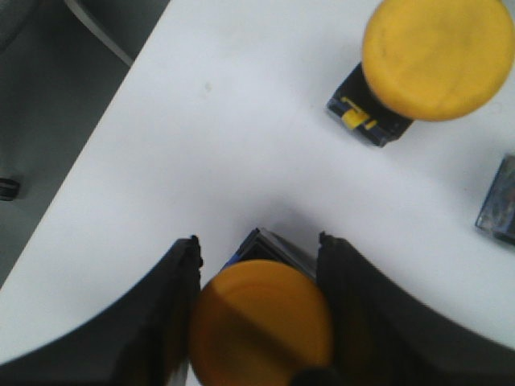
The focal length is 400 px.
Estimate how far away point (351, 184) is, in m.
0.178
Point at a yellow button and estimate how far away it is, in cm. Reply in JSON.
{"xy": [260, 325], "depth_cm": 9.4}
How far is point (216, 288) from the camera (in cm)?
9.7
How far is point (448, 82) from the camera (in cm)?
10.2
